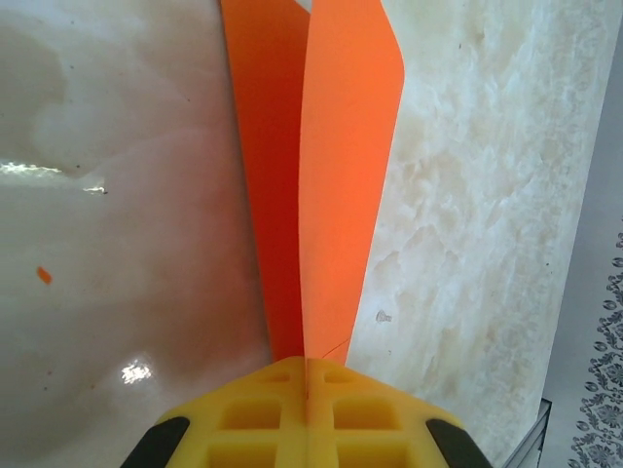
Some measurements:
How far does the spot at pixel (277, 305) lie from the point of view of this shot? Give it in millimeters.
Answer:
120
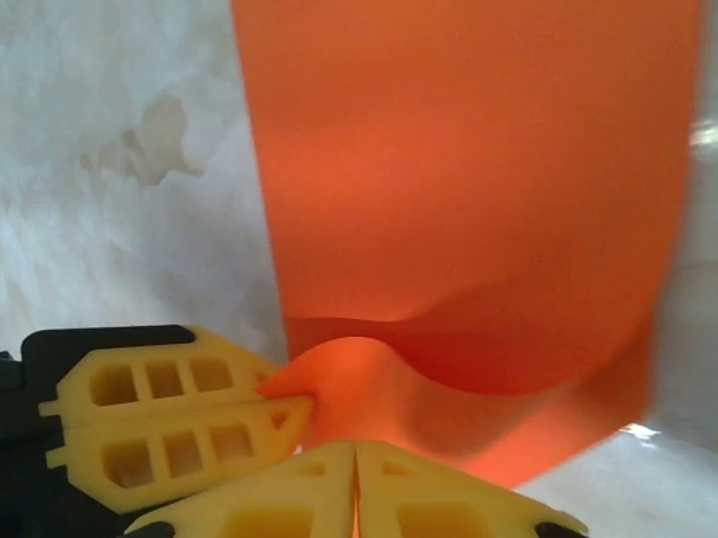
How far does the spot at pixel (147, 212) lie from the point of view of this shot? Give it in millimeters.
Answer:
185
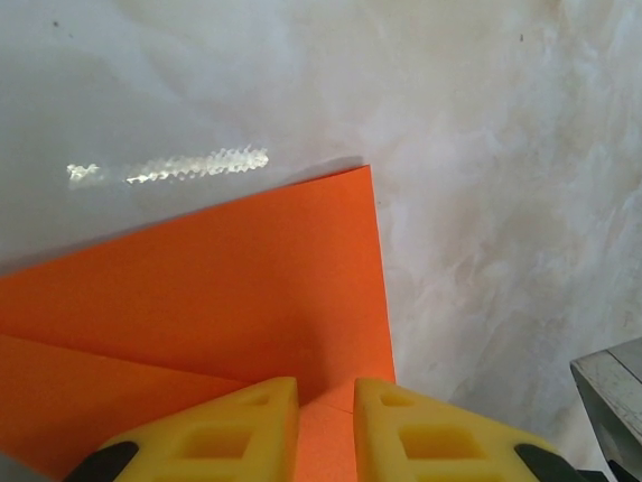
How far does the spot at pixel (104, 249) lie from the point of view of this shot? Give it in millimeters.
Answer:
67
